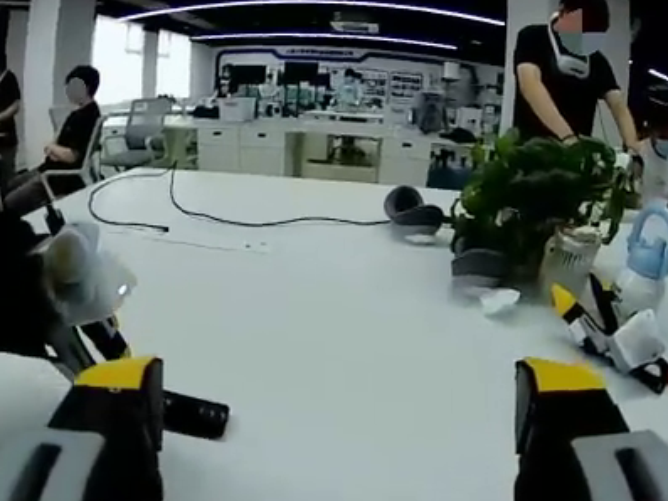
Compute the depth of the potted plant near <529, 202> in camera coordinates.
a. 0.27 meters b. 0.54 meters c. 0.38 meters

b.

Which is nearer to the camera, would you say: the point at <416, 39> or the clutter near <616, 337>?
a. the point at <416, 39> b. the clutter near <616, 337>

b.

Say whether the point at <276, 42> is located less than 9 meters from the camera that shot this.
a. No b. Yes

b.

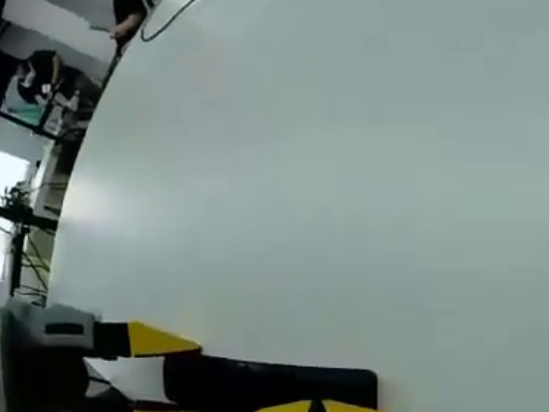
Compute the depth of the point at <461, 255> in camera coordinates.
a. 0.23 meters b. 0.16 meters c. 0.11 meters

c.

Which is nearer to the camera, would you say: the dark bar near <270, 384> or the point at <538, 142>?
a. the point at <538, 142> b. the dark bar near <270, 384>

a.

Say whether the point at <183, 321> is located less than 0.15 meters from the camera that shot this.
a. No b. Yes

a.

